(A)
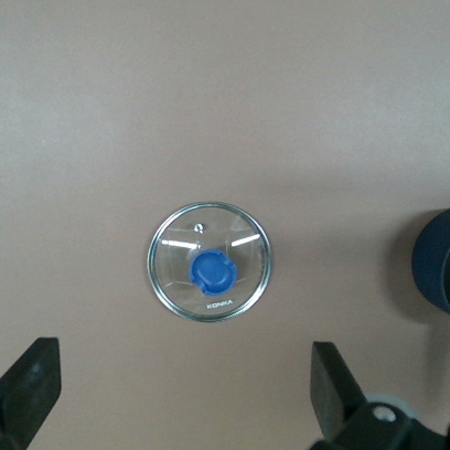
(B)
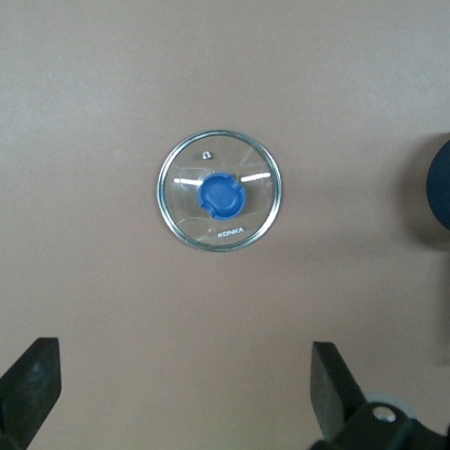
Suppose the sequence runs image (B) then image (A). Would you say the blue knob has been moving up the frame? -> no
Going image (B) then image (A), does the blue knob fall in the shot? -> yes
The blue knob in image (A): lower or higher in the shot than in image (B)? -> lower
